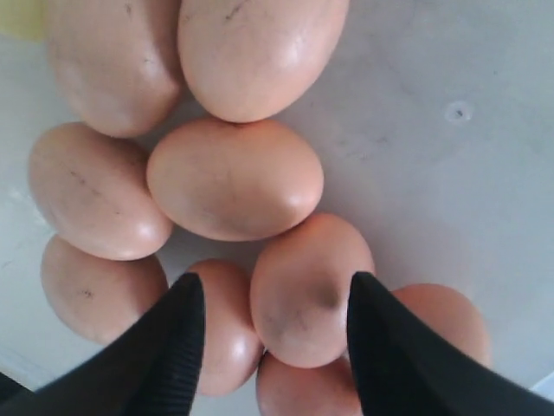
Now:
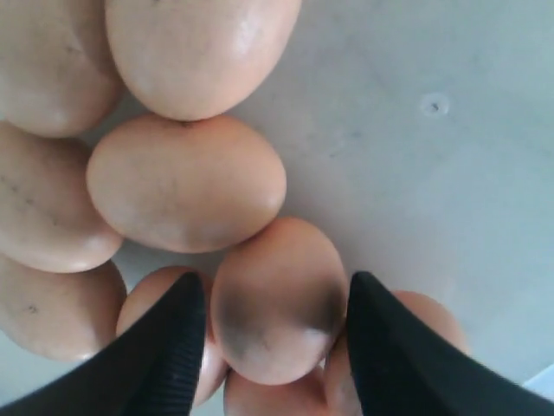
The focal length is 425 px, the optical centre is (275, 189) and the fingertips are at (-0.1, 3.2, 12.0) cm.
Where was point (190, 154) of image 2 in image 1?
[243, 151]
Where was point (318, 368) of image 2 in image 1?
[344, 356]
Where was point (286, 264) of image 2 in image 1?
[320, 255]
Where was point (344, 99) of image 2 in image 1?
[376, 106]
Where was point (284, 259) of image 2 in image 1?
[318, 251]
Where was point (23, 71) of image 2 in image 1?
[104, 77]
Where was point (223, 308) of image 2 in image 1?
[262, 294]
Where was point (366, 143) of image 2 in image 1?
[394, 146]
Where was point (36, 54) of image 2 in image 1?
[116, 63]
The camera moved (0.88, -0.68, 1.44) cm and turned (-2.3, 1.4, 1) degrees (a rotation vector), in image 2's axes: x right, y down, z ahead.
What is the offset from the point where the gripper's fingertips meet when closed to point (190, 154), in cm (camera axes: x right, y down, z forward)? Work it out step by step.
Same point in image 1: (243, 151)
Lens distortion: small
Without the rotation = (243, 151) rotated by (2.3, -1.4, -1) degrees = (232, 134)
Shift in x = 232 - 190 = 42 px
Pixels from centre = 232 - 275 = -43 px
Depth = (focal length × move right - pixels from centre × move ahead) / shift = (425 × 0.88 - (-43) × 1.44) / 42 = (374 - (-61.92)) / 42 = 435.92 / 42 = 10.4 cm
Right of the camera = (x - centre x) × depth / focal length = (190 - 275) × 10.4 / 425 = -2.1 cm
Down from the camera = (y - centre y) × depth / focal length = (154 - 189) × 10.4 / 425 = -0.9 cm
Offset = (right, down, depth) - fingertips = (-2.1, -0.9, 10.4) - (-0.1, 3.2, 12.0) = (-2.0, -4.1, -1.6) cm
Is that point where the fingertips would close? no
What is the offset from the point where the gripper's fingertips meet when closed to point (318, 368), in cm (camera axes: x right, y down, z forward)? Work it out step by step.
Same point in image 1: (344, 356)
Lens distortion: small
Without the rotation = (344, 356) rotated by (2.3, -1.4, -1) degrees = (335, 335)
Shift in y = 335 - 368 = -33 px
Pixels from centre = 335 - 189 = 146 px
Depth = (focal length × move down - pixels from centre × move ahead) / shift = (425 × (-0.68) - 146 × 1.44) / (-33) = (-289 - 210.24) / (-33) = -499.24 / (-33) = 15.1 cm
Right of the camera = (x - centre x) × depth / focal length = (318 - 275) × 15.1 / 425 = 1.5 cm
Down from the camera = (y - centre y) × depth / focal length = (368 - 189) × 15.1 / 425 = 6.4 cm
Offset = (right, down, depth) - fingertips = (1.5, 6.4, 15.1) - (-0.1, 3.2, 12.0) = (1.6, 3.2, 3.1) cm
Is that point where the fingertips would close? no
